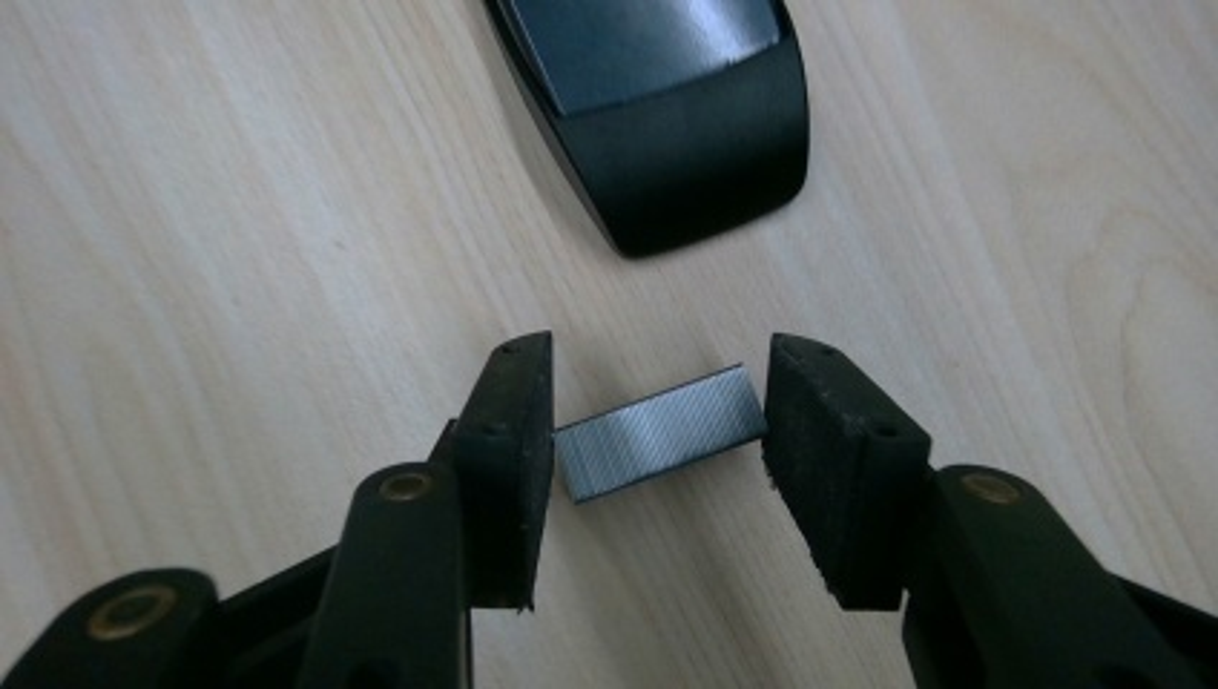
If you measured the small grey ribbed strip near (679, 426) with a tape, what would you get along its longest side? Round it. around 0.03 m
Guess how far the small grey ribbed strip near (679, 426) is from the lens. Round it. around 0.09 m
